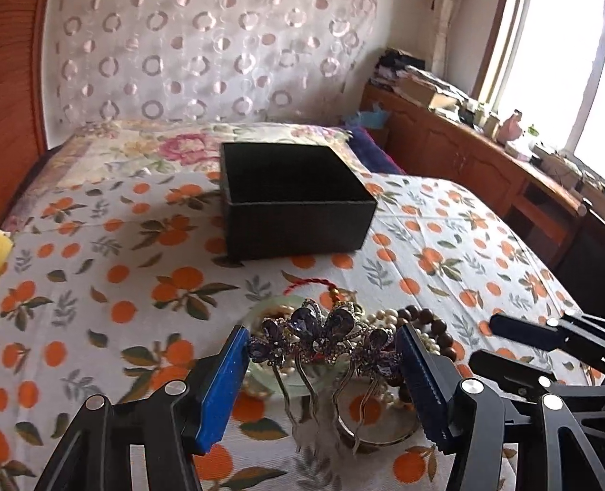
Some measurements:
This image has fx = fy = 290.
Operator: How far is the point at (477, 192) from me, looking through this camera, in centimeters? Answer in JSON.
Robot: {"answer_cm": 130.3}
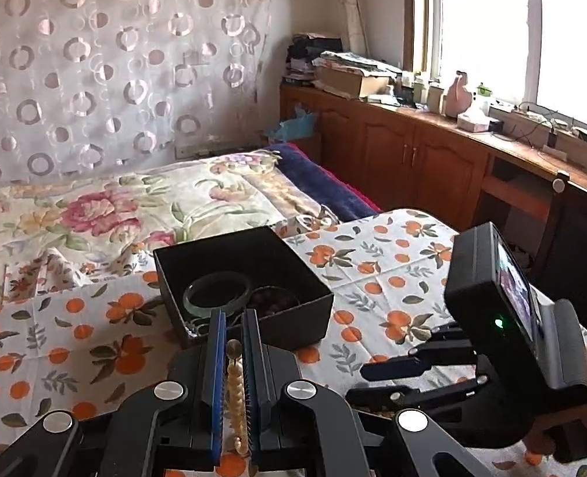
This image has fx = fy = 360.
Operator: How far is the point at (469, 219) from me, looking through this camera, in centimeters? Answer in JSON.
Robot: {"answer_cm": 139.2}
